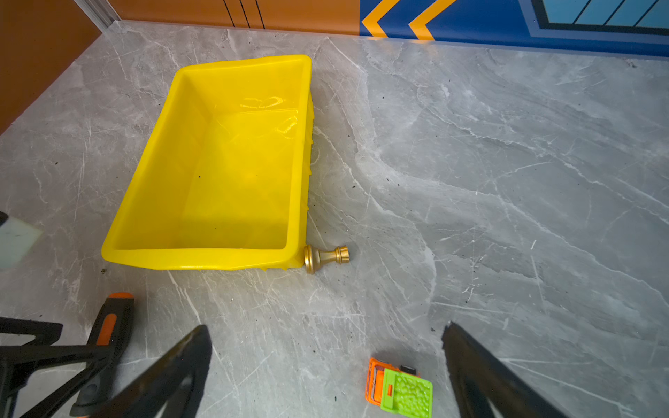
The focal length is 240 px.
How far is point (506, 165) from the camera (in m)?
0.28
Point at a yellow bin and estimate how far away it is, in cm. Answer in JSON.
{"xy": [212, 211], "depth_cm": 29.9}
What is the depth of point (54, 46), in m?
0.51
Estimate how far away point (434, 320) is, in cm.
22.5
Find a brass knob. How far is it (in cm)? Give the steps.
Position in the image: (317, 257)
Endpoints: (305, 259), (349, 259)
Span in pixels = 349 - 305 = 44 px
Actual span ≈ 4.6 cm
Depth = focal length × actual span / span in pixels = 240 × 4.6 / 44 = 25.1 cm
